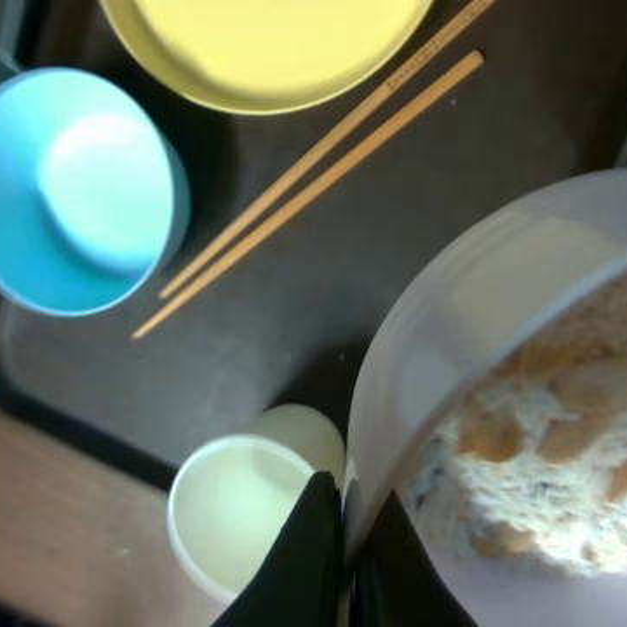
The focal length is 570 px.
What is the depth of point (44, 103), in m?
0.287
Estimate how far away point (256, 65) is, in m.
0.299
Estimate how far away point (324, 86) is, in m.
0.295
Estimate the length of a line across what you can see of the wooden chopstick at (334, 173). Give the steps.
Physical size ~ 24.3 cm
Edge pixels: (133, 337), (480, 55)
Apparent size = sqrt((480 - 133)**2 + (337 - 55)**2) = 447 px
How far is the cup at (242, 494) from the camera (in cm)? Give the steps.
Physical size ~ 9.9 cm
Edge pixels: (179, 562), (319, 414)
Apparent size = sqrt((319 - 179)**2 + (562 - 414)**2) = 204 px
Distance = focal length * physical size / apparent size = 570 * 9.9 / 204 = 27.7 cm
